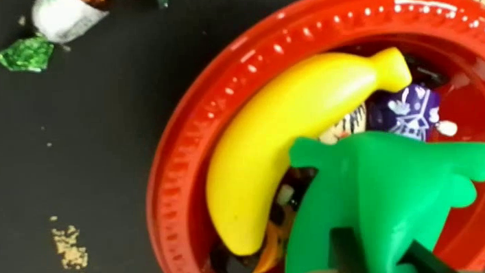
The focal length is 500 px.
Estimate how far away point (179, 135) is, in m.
0.172
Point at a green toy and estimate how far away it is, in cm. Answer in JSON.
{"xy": [391, 182], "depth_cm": 15.4}
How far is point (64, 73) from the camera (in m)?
0.205
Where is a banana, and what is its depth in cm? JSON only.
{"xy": [318, 91], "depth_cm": 17.2}
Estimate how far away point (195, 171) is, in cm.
18.2
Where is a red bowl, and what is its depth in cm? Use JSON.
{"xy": [418, 17], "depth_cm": 16.4}
